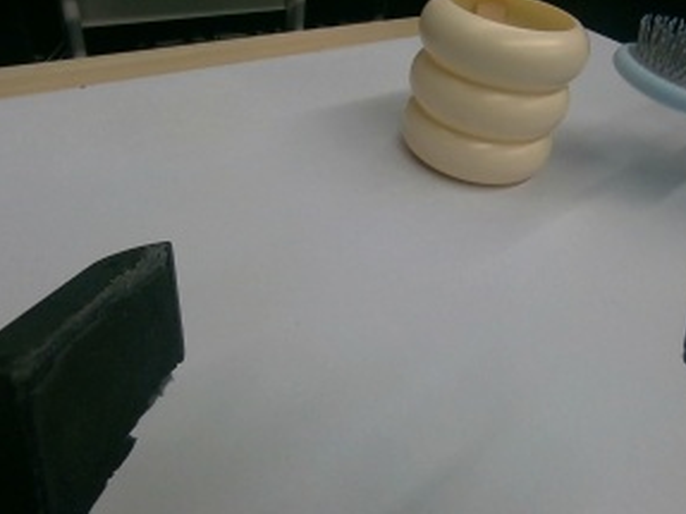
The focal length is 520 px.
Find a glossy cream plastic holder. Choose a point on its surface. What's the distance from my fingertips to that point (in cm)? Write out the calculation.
Where the fingertips would meet: pixel (431, 261), depth ≈ 11.4 cm
Glossy cream plastic holder: pixel (498, 63), depth ≈ 28.1 cm
Forward = object depth − fingertip depth = 28.1 − 11.4 = 16.7 cm
Right of the fingertips ≈ 5.1 cm
Down from the fingertips ≈ -9.6 cm
Distance = √(forward² + right² + down²) = √(16.7² + 5.1² + (-9.6)²) = 19.9 cm
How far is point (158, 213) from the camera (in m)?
0.27
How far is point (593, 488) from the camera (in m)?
0.19
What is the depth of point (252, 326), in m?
0.22
